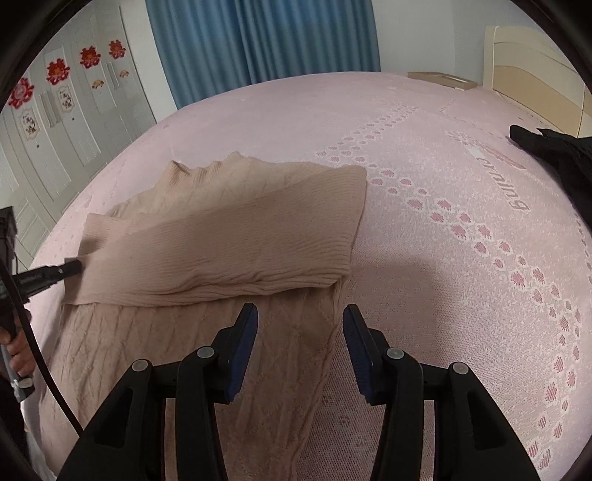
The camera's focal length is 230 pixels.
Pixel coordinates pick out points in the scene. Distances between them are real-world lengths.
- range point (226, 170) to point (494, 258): 32.3 cm
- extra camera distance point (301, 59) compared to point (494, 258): 124.7 cm
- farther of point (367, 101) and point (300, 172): point (367, 101)
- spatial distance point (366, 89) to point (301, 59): 134.3 cm
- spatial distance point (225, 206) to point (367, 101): 49.0 cm
